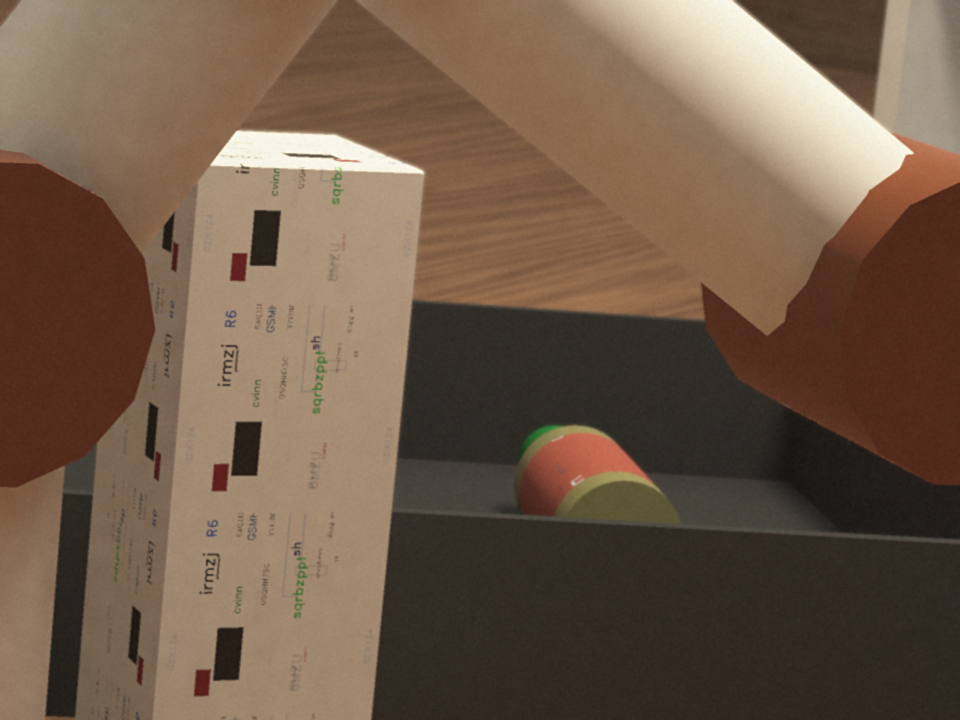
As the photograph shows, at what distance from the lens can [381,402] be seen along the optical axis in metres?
0.978

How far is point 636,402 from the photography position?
59.20 inches

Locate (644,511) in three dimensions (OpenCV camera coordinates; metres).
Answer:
(0.063, 0.058, 1.273)

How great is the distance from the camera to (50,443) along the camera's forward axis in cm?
81.5

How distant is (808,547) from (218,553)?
0.236m

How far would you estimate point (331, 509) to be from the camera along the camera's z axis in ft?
3.211

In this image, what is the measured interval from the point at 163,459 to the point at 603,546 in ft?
0.634

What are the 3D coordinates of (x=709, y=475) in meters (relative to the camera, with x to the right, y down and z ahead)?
(0.105, 0.053, 1.517)

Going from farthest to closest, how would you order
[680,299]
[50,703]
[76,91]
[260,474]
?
[680,299] → [50,703] → [260,474] → [76,91]

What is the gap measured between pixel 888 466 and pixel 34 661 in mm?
600

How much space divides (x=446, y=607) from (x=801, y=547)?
4.80 inches

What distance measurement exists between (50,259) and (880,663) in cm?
42.0

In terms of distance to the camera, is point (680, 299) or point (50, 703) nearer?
point (50, 703)

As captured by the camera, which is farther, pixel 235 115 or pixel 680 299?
pixel 680 299

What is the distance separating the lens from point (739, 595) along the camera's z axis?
1.110m

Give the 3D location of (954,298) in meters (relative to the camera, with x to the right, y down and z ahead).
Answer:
(0.121, -0.016, 0.845)

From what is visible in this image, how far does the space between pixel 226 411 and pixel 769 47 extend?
0.202m

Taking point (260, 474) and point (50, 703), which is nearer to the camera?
point (260, 474)

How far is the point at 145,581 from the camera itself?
97.6cm

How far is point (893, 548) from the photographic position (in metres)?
1.116

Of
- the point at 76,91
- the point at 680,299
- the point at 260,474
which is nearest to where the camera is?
the point at 76,91

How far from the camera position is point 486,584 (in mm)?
1094

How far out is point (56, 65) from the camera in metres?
0.817
